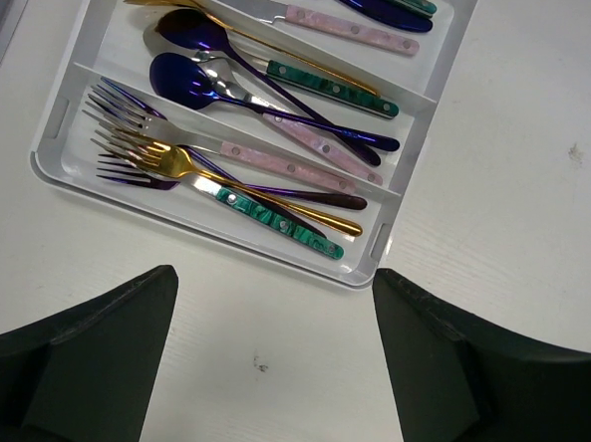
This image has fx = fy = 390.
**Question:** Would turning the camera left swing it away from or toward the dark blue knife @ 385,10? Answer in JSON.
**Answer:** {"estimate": "away from"}

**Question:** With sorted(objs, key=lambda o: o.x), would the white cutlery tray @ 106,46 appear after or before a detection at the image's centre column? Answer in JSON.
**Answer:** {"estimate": "before"}

